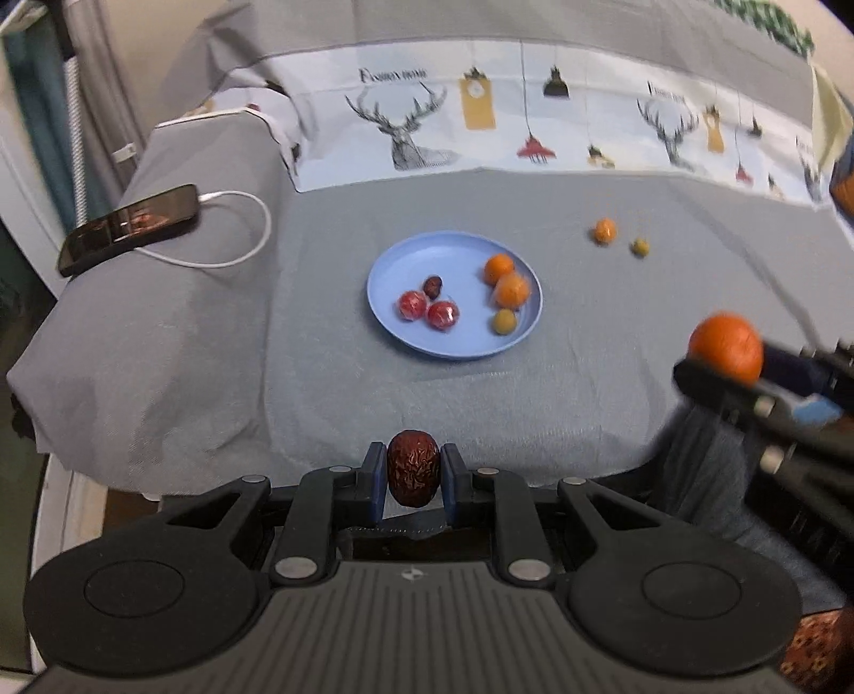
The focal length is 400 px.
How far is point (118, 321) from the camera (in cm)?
25.4
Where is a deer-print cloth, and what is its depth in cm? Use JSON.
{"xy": [534, 111], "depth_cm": 66.0}
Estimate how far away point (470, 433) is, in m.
0.371
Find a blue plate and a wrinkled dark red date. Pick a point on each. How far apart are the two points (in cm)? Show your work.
Blue plate: at (398, 256), depth ≈ 48.7 cm
Wrinkled dark red date: at (412, 474), depth ≈ 13.0 cm
Offset in the image plane ≈ 16.6 cm
Depth offset = 48.7 − 13.0 = 35.7 cm
Straight-line distance = √(offset in the image plane² + depth offset²) = √(16.6² + 35.7²) = 39.4 cm
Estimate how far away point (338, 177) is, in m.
0.639
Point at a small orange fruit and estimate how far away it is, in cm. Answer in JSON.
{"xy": [604, 231], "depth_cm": 51.3}
